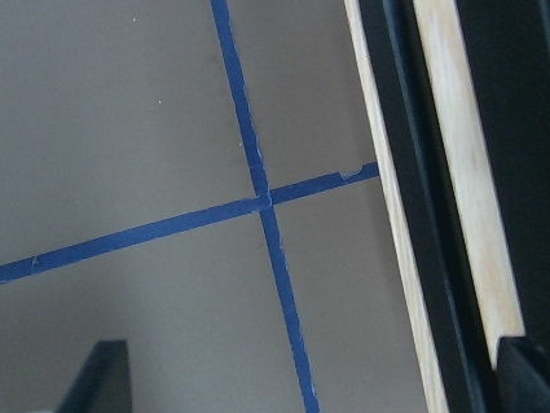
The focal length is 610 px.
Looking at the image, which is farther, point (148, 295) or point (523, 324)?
point (148, 295)

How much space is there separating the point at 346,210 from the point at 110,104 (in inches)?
6.34

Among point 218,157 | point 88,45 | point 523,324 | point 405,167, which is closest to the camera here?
point 405,167

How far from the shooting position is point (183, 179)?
0.36 m

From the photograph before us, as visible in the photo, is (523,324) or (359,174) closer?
(523,324)

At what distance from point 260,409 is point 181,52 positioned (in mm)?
229

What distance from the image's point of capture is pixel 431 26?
0.591 ft

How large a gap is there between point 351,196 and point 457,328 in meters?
0.27

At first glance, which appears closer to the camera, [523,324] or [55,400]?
[523,324]

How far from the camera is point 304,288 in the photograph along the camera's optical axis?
392mm

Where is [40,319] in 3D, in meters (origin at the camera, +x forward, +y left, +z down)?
(0.346, 0.135, 0.065)

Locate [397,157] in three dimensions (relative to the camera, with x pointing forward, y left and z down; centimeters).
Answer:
(13.1, -2.7, -1.1)

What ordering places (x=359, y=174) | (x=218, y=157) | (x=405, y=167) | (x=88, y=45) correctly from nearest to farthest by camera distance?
(x=405, y=167), (x=88, y=45), (x=218, y=157), (x=359, y=174)

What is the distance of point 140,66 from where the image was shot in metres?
0.35

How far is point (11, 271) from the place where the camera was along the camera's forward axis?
0.34 m

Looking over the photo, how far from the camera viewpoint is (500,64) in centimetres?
14.8

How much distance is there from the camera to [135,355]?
36.4 cm

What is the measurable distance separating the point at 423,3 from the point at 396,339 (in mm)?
281

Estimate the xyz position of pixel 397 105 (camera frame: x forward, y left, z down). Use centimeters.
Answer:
(12.6, -2.5, -2.1)

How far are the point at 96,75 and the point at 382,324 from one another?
0.24 meters

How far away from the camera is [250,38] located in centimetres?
36.8

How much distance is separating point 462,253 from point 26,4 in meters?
0.29

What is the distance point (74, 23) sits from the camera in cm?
33.8
